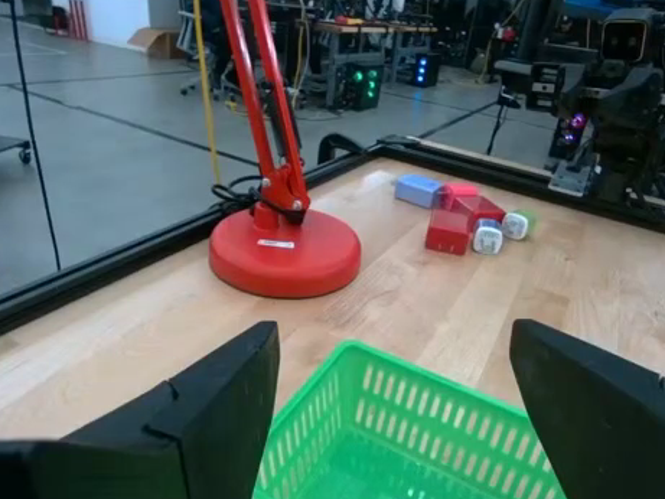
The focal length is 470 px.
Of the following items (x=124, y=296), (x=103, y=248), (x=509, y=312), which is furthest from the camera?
(x=103, y=248)

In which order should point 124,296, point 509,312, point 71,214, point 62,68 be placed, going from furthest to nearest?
point 62,68, point 71,214, point 509,312, point 124,296

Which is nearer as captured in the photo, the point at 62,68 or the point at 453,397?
the point at 453,397

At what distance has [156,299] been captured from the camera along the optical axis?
0.38 metres

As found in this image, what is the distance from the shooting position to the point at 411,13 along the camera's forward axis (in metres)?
5.59

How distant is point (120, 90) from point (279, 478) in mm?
5080

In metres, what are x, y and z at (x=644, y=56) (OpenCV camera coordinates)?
(0.336, -0.208, 0.488)

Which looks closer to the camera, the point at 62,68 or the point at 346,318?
the point at 346,318

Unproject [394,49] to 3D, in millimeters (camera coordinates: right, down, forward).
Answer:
(765, -2448, 5710)

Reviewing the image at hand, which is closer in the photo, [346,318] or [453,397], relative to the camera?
[453,397]

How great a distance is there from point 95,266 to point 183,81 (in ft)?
17.36

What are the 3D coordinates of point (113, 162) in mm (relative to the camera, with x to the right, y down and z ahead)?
(-1371, -545, 2971)

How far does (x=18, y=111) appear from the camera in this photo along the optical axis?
11.163 ft

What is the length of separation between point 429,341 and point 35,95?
4.78 meters

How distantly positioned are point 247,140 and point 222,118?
2.079 ft

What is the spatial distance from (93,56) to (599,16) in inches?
233.89

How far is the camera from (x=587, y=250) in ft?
1.81

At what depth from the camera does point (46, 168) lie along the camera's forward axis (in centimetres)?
277.2

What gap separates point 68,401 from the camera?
28.0 centimetres

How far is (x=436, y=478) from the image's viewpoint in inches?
9.91

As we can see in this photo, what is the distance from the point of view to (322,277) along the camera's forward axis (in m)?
0.41

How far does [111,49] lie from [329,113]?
3.27m

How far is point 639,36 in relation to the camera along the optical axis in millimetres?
482
